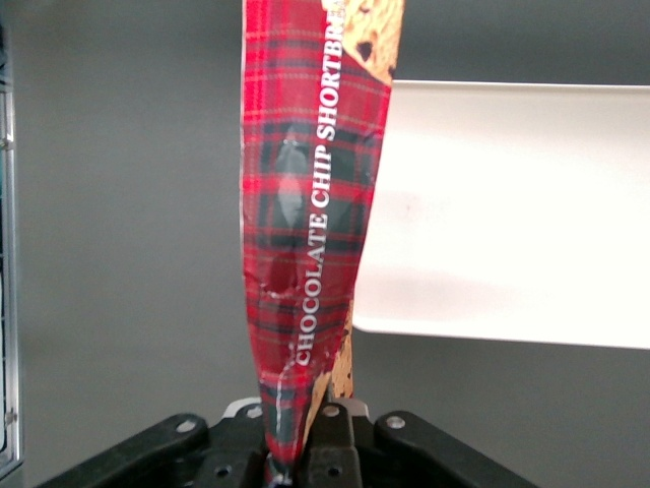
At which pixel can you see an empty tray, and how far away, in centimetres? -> (509,214), 41.9 cm
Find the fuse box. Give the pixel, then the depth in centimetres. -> I can't tell, because I don't see any fuse box.
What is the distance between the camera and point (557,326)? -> 42.9 cm.
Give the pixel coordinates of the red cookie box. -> (309,224)
